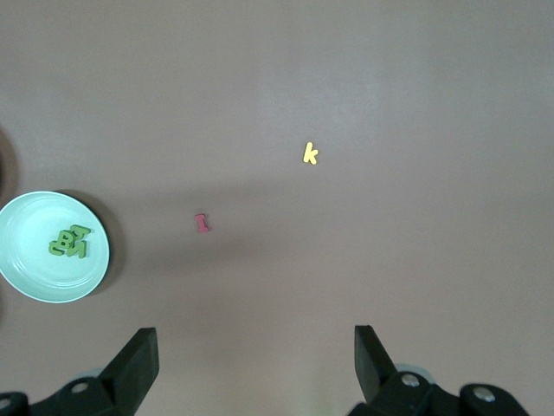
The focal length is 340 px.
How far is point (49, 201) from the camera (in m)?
0.565
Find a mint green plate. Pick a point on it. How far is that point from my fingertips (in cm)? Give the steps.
Where the fingertips would meet: at (256, 331), depth ≈ 16.4 cm
Mint green plate: at (33, 218), depth ≈ 57.5 cm
Forward = object depth - fingertip depth = 57.5 - 16.4 = 41.1 cm
Right of the fingertips ≈ -41.5 cm
Down from the fingertips ≈ -4.4 cm
Total distance = √(forward² + right² + down²) = √(41.1² + (-41.5)² + (-4.4)²) = 58.6 cm
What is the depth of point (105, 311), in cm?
61.7
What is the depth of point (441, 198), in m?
0.582
